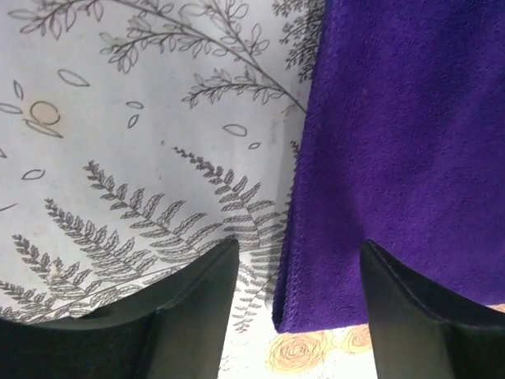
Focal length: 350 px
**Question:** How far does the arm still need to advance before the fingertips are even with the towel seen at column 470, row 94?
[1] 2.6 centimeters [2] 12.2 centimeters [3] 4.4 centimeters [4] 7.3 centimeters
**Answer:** 3

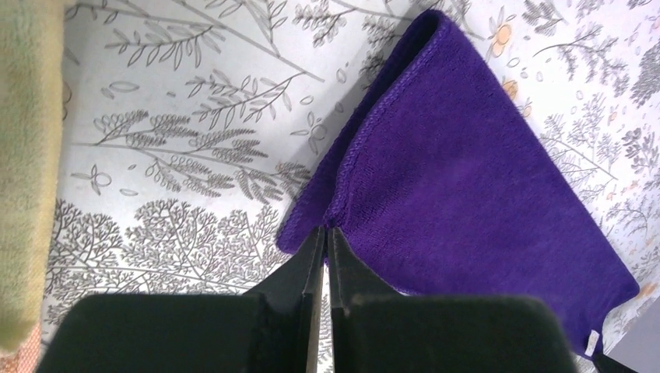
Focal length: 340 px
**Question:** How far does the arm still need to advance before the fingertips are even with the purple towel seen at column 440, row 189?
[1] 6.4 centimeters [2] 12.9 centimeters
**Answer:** 1

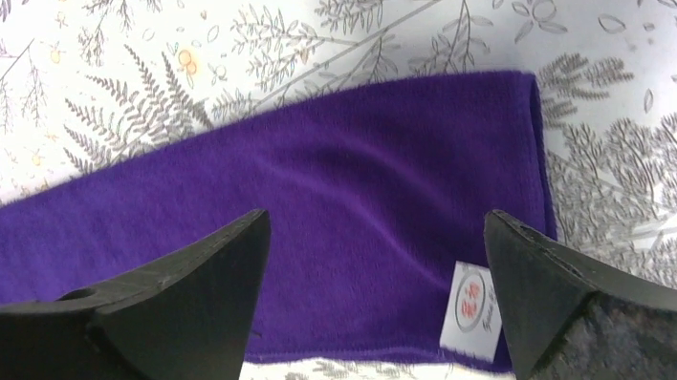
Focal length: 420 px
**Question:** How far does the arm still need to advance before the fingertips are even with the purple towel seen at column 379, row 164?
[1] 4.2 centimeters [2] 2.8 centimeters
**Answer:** 1

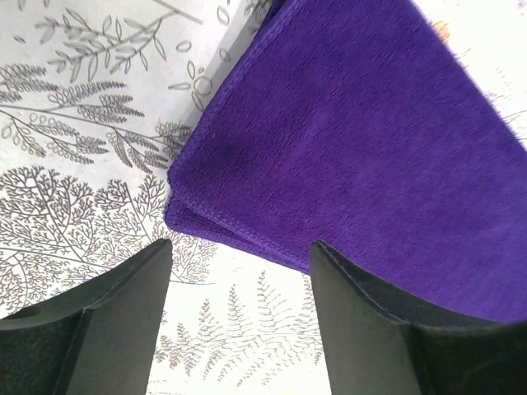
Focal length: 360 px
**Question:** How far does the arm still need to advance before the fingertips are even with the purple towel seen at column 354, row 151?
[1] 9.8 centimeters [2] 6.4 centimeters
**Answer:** 2

